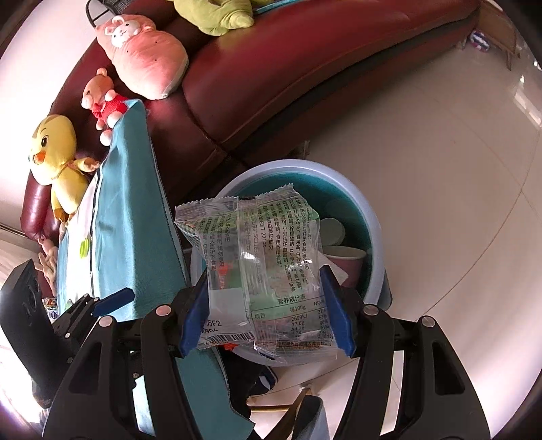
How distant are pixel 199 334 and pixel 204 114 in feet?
1.514

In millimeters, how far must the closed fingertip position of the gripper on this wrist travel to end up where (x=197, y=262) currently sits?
160

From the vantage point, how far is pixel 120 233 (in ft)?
0.880

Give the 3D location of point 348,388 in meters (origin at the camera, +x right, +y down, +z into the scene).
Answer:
(0.245, 0.520, 0.443)

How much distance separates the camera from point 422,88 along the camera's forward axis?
0.565 meters

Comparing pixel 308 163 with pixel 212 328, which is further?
pixel 308 163

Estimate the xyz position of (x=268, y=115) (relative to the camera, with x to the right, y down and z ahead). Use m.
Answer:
(0.001, -0.242, 0.445)

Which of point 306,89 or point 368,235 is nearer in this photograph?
point 368,235

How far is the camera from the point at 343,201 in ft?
0.702

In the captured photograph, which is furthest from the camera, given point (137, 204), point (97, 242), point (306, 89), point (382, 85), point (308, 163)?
point (382, 85)

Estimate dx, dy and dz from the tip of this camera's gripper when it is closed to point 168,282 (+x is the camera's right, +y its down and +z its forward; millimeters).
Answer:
(-123, 41, 96)

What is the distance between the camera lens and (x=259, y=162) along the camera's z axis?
1.954ft

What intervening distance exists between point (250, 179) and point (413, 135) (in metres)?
0.657

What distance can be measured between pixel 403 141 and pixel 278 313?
73.4 centimetres

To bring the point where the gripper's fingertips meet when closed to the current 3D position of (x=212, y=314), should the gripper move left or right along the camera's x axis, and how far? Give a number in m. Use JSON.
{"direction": "left", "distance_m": 0.028}

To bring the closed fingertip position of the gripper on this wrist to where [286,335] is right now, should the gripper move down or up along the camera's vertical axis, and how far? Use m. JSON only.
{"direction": "down", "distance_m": 0.020}

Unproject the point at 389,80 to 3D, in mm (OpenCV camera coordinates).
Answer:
(411, -468, 502)

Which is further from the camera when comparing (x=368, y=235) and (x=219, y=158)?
(x=219, y=158)

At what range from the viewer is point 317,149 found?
2.327 feet

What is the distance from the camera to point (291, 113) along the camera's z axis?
483mm

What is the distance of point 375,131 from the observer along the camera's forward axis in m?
0.625

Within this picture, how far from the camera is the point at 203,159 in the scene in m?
0.448

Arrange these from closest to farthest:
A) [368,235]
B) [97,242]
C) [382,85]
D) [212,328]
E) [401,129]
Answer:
[212,328] < [368,235] < [97,242] < [382,85] < [401,129]

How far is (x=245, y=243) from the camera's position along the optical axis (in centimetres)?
9.6

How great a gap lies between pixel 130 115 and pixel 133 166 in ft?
0.597

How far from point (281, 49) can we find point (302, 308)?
519 mm

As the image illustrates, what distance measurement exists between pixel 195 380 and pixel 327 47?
65.7 centimetres
